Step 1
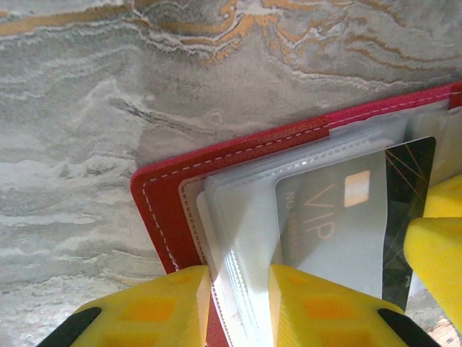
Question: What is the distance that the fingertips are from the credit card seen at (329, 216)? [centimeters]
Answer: 3.6 cm

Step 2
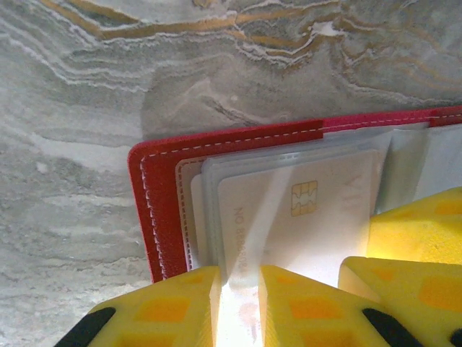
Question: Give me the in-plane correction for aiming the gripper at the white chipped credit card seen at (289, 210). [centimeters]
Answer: 1.5 cm to the right, 2.4 cm up

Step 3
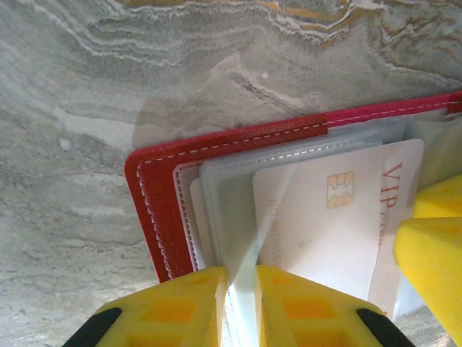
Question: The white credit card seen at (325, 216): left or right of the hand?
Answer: right

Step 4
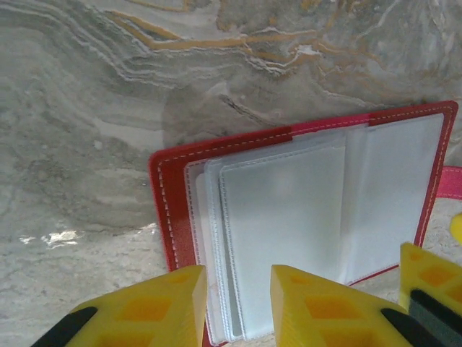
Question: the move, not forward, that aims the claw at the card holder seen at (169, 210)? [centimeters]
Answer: 2.5 cm to the left, 1.6 cm up

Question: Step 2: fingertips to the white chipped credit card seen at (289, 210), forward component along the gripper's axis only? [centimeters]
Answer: 0.5 cm

